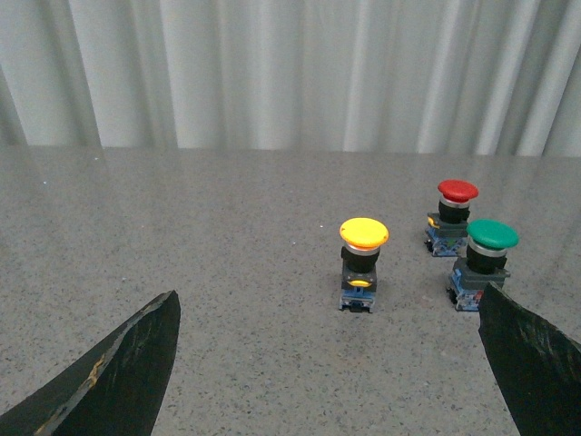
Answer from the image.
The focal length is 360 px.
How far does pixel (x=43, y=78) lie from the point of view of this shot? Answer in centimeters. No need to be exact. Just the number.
65
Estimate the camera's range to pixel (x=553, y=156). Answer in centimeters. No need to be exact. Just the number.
68
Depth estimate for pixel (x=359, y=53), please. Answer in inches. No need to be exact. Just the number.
24
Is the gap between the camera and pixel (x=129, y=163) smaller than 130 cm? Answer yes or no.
yes
